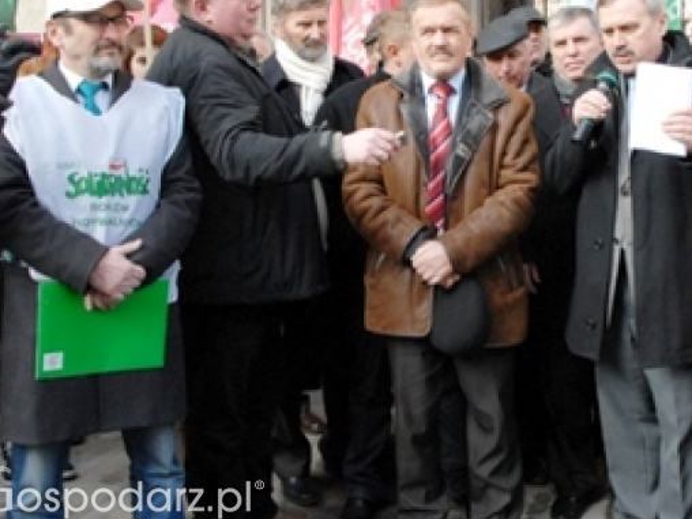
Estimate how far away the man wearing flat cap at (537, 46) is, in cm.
546.1
